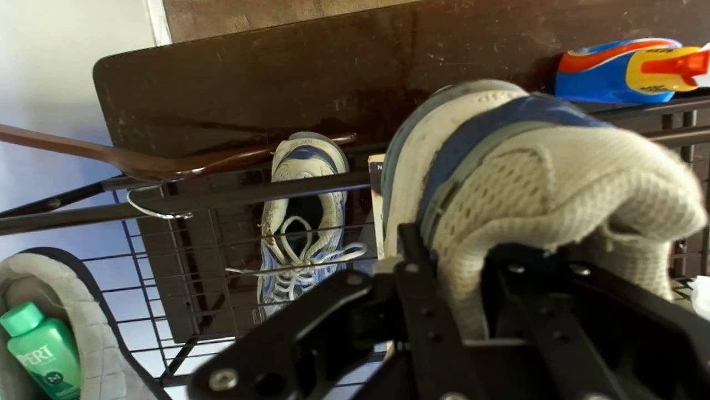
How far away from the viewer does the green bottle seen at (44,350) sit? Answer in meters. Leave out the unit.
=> 0.306
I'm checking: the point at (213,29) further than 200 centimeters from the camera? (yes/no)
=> no
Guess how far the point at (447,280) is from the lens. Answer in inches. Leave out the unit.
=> 4.8
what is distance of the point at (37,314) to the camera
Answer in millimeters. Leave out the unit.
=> 307
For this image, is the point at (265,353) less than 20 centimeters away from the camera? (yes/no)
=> yes
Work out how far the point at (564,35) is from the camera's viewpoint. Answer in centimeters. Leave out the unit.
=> 58.5
